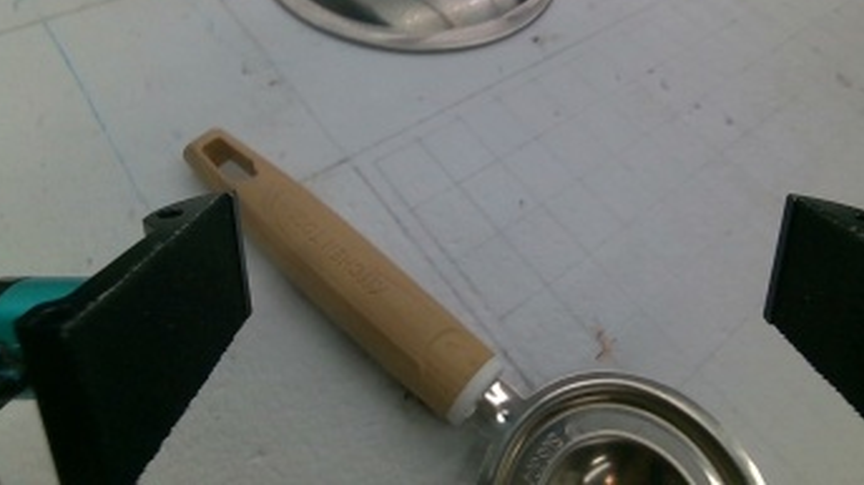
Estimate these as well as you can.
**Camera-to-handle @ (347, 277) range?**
6.0 inches

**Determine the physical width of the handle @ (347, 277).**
0.9 inches

